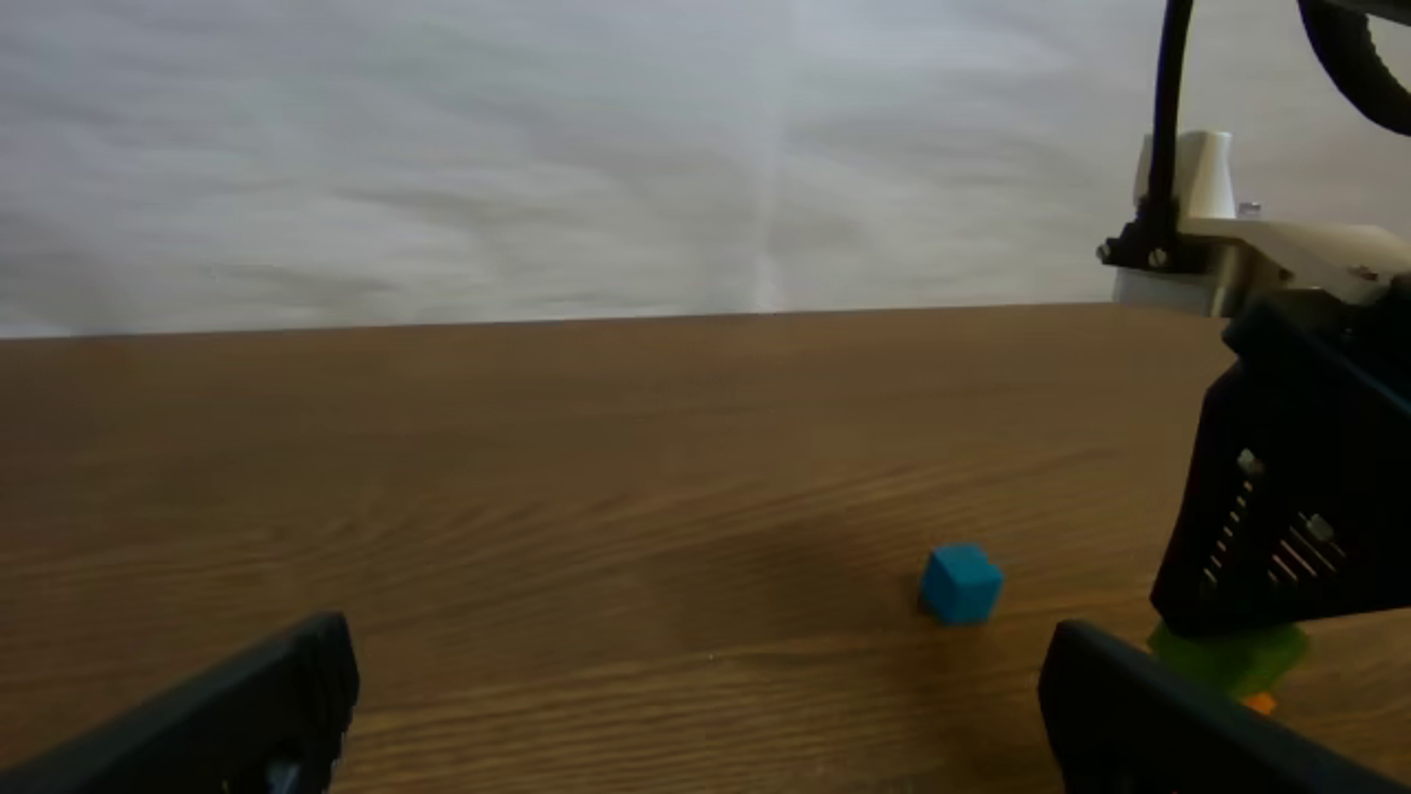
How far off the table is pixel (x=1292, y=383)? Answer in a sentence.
Its height is 18.8 cm.

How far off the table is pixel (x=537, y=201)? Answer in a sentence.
Its height is 10.4 cm.

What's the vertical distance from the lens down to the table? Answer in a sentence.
It's 25.4 cm up.

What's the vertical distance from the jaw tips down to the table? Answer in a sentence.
The tips are 17.6 cm up.

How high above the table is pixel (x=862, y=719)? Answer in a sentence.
It's 0.0 cm up.

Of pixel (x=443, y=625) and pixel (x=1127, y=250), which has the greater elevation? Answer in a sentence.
Pixel (x=1127, y=250) is higher.

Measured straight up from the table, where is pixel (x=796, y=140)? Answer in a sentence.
Its height is 15.9 cm.

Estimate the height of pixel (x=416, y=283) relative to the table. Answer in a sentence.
Its height is 3.5 cm.

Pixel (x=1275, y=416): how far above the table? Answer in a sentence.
It's 17.8 cm up.

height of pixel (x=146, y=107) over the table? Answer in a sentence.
It's 16.7 cm up.

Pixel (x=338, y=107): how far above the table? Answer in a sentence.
It's 17.1 cm up.

